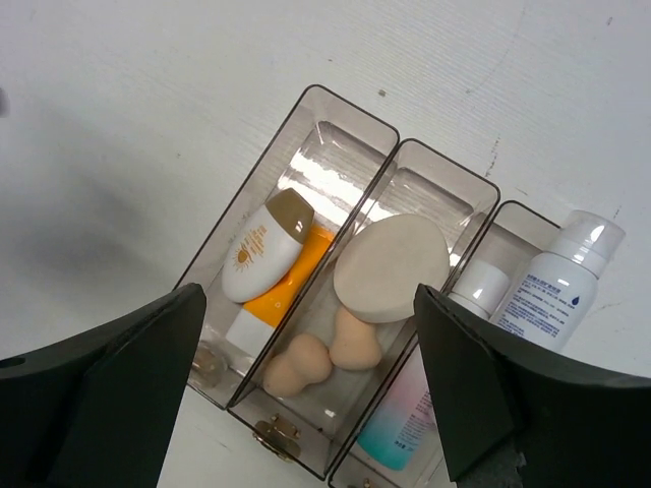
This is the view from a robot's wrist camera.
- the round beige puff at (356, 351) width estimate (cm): 3
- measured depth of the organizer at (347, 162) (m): 0.34
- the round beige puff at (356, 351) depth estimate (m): 0.29
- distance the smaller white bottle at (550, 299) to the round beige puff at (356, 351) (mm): 131
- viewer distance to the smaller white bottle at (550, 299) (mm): 230
